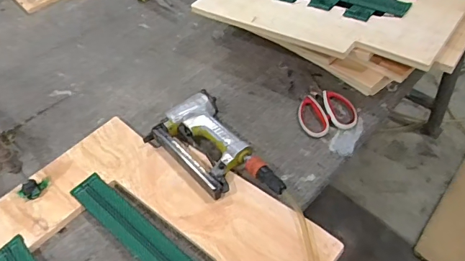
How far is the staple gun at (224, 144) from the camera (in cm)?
67.1
